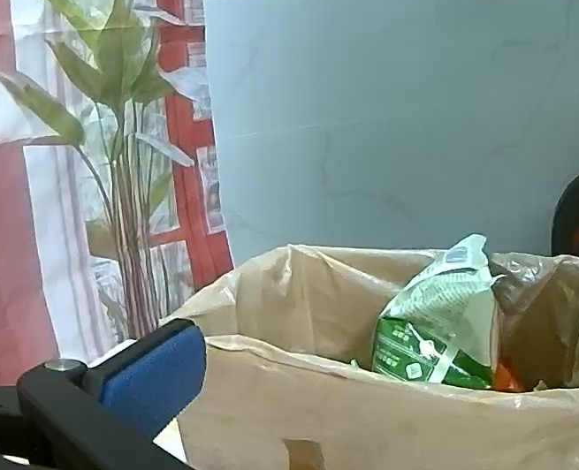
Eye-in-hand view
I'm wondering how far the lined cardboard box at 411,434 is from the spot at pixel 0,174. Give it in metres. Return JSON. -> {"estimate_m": 0.596}
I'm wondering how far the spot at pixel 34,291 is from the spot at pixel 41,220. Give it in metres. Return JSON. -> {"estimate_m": 0.092}
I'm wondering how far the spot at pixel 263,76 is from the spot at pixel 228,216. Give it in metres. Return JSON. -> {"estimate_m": 0.306}
